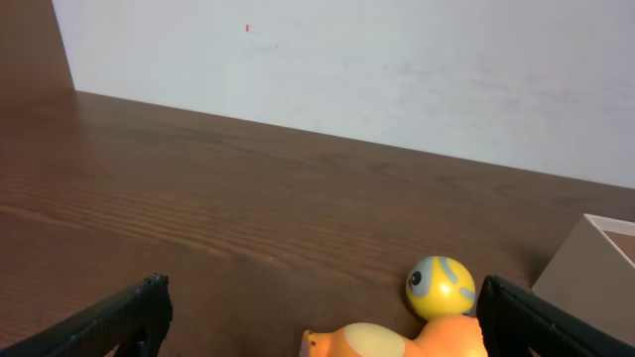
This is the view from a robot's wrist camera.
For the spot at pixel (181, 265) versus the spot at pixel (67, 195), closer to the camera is the spot at pixel (181, 265).
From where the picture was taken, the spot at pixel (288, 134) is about 60.1cm away.
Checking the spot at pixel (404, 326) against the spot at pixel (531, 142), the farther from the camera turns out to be the spot at pixel (531, 142).
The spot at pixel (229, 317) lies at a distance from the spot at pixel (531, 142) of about 58.0cm.
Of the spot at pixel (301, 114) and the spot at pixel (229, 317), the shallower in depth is the spot at pixel (229, 317).
